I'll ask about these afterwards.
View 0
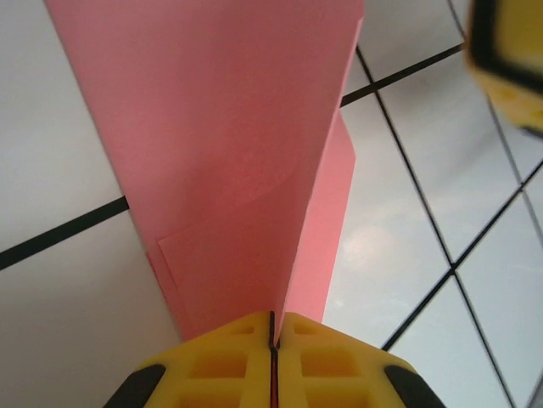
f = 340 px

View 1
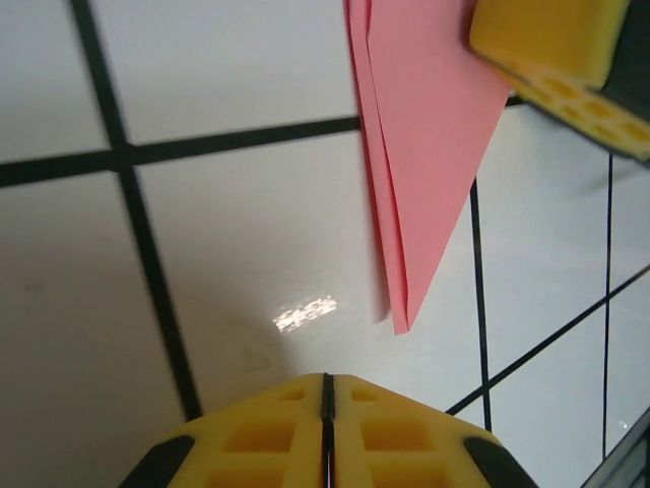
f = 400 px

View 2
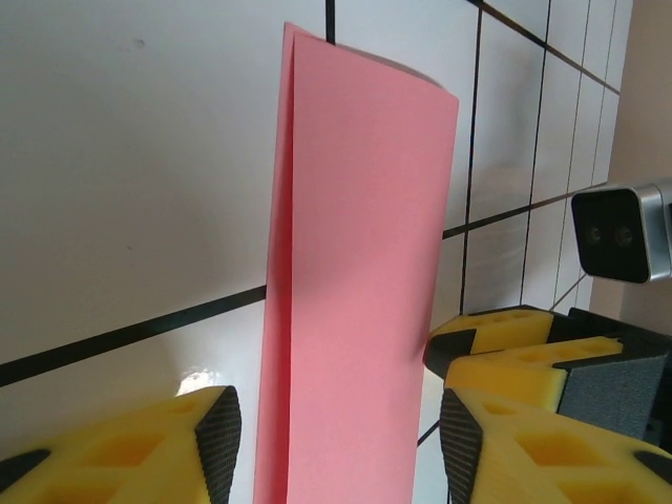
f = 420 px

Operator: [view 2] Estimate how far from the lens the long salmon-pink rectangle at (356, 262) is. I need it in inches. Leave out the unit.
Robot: 5.6
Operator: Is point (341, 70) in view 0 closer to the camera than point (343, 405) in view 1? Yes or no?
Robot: No
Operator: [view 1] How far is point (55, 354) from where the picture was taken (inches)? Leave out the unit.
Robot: 2.8
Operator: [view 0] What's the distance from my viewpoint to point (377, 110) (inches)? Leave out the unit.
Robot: 6.2
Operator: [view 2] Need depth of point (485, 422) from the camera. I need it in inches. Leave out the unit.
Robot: 2.9
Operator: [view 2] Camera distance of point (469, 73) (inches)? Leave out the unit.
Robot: 7.2
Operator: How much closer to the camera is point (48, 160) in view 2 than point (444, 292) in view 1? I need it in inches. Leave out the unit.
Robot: 2.3
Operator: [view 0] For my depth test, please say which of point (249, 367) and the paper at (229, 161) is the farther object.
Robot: paper at (229, 161)
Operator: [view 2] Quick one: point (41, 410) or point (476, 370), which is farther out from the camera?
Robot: point (476, 370)
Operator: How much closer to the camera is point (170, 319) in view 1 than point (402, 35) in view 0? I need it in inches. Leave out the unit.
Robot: 3.7
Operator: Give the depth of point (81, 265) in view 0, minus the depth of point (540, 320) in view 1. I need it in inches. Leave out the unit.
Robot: -3.0
